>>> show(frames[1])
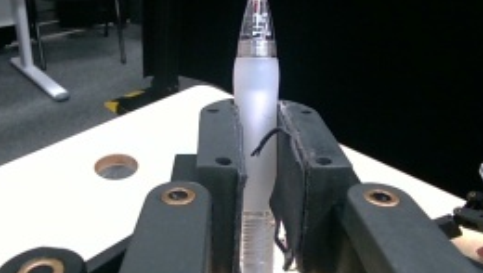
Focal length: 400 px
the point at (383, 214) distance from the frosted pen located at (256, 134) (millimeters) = 36
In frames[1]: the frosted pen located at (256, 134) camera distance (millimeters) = 94
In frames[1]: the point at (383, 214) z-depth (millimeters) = 67
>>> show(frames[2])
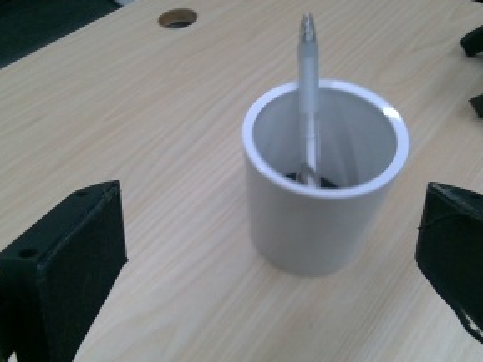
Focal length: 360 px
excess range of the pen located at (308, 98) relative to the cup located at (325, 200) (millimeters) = 33
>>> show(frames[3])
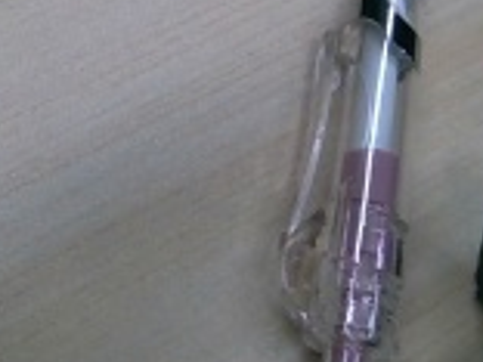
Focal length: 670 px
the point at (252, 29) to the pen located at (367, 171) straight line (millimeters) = 32
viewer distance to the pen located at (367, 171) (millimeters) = 109
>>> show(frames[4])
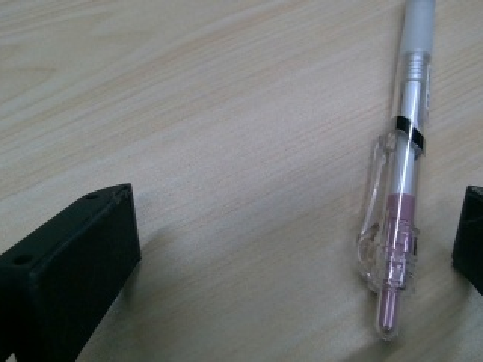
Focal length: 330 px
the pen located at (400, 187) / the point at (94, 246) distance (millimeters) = 88
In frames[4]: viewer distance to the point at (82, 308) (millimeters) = 68
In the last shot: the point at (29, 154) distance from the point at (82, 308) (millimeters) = 77
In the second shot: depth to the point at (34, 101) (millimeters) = 372
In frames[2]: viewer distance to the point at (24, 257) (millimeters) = 63
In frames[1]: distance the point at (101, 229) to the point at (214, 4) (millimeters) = 995
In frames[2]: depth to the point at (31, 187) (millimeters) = 301
